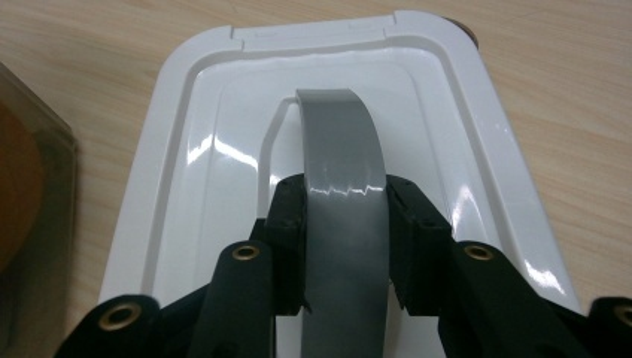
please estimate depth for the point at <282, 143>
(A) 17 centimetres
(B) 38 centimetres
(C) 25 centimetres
(A)
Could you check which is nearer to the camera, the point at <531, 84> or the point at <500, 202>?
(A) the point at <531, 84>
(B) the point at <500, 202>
(B)
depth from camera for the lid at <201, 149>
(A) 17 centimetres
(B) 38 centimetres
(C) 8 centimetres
(A)
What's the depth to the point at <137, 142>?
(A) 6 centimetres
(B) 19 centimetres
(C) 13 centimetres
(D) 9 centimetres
(B)
